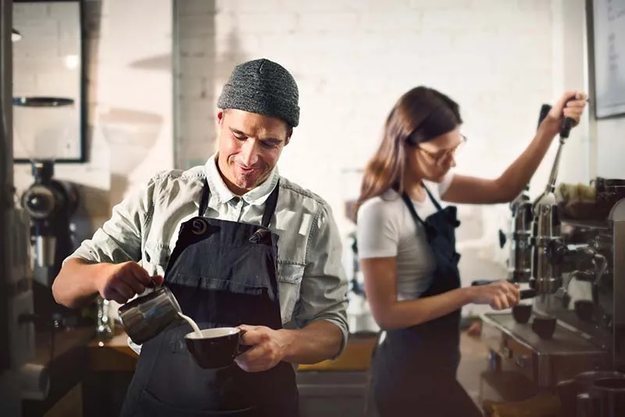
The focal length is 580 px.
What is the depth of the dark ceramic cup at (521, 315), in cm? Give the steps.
Edge pixels: (511, 311), (532, 311)
Real size ≈ 5.0 cm
Apparent size = 532 - 511 = 21 px
Depth = focal length · real size / apparent size = 580 · 5.0 / 21 = 138.1 cm
